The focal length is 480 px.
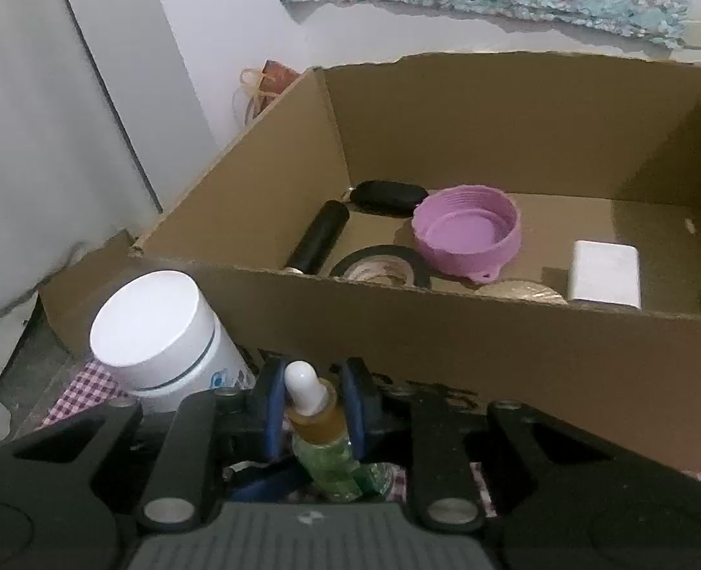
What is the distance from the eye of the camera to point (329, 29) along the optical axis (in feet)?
5.012

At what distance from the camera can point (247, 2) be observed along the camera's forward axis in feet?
4.060

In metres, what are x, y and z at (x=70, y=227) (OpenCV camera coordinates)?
(-0.810, -0.158, 1.232)

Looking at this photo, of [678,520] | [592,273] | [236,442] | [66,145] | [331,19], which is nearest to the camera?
[678,520]

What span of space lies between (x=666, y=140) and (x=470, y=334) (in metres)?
0.255

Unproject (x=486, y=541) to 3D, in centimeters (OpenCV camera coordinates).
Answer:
(1.9, 3.4, 5.7)

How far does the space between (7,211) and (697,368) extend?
4.534 feet

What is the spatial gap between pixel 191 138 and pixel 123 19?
1.238ft

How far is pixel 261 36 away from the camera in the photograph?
4.377 feet

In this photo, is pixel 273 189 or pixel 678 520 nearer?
pixel 678 520

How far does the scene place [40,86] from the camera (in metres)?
0.995

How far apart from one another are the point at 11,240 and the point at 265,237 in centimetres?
113.1

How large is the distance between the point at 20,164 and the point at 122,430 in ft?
4.278

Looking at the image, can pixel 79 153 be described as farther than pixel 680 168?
Yes

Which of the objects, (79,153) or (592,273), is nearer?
(592,273)

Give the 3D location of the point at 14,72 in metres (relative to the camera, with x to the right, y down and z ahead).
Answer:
(-0.841, -0.531, 0.916)

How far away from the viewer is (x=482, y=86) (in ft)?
1.087

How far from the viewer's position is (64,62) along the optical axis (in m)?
1.025

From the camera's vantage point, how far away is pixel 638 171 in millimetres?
324

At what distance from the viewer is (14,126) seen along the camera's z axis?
0.973m

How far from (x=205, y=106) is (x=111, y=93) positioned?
31.1cm

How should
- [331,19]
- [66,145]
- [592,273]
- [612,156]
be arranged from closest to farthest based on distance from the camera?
[592,273]
[612,156]
[66,145]
[331,19]

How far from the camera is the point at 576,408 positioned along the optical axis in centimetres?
19.9
